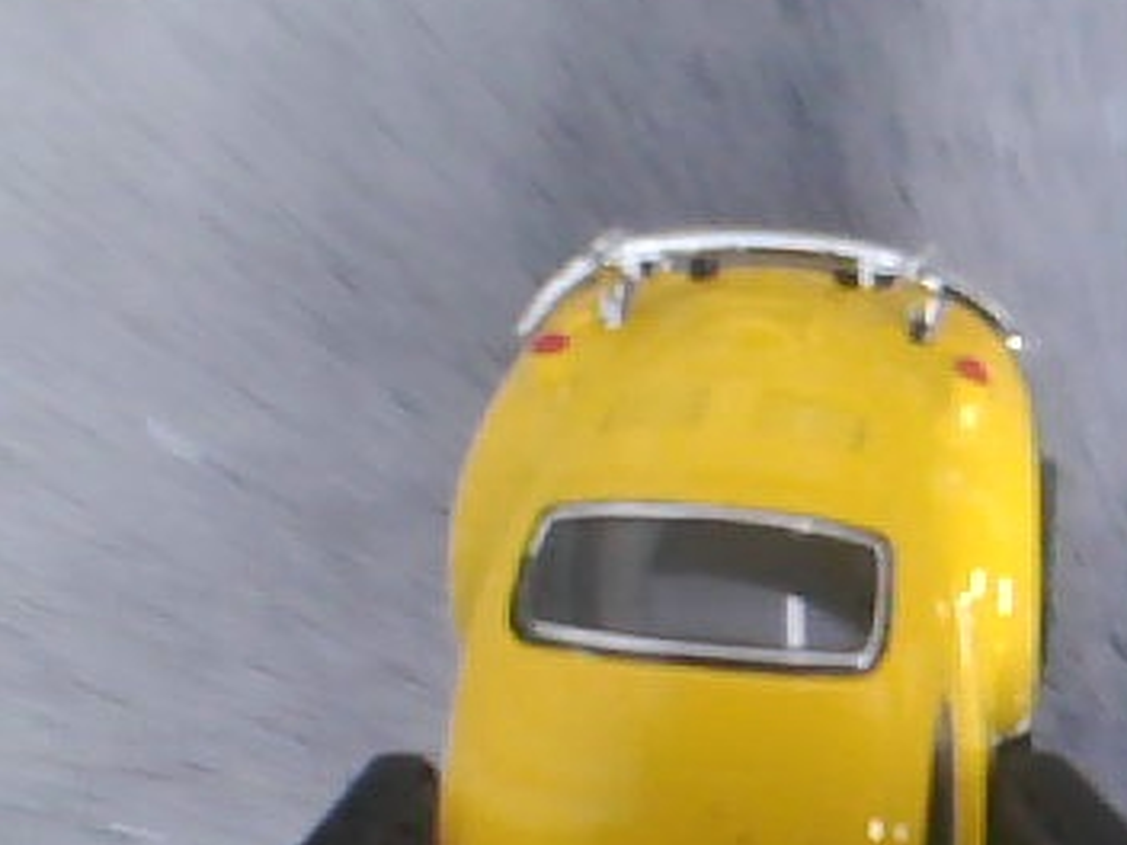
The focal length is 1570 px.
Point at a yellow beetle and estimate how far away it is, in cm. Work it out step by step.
Pixel: (750, 564)
Opposite edges: (446, 774), (984, 800)
Size in pixels = sqrt((984 - 446)^2 + (800 - 774)^2) = 539 px
Actual size: about 3.6 cm
Depth = focal length * actual size / size in pixels = 1570 * 3.6 / 539 = 10.5 cm
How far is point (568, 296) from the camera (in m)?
0.127
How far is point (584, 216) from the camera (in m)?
0.215
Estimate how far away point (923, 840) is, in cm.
10.1
